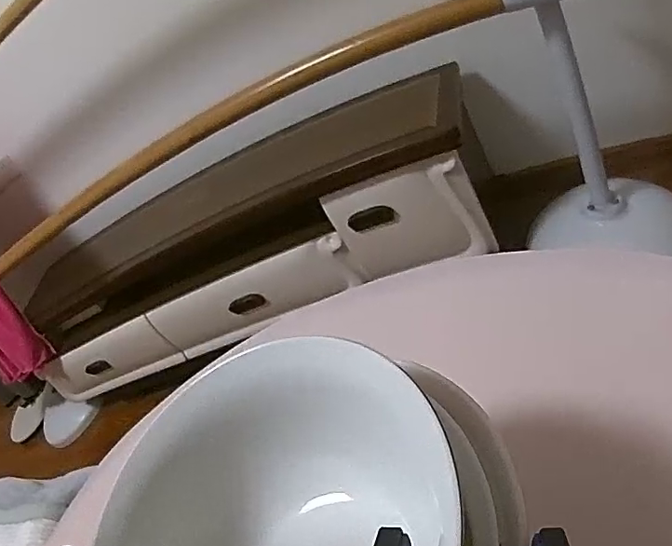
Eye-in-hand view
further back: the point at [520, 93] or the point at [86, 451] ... the point at [86, 451]
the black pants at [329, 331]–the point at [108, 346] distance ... black pants not visible
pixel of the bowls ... [290, 494]
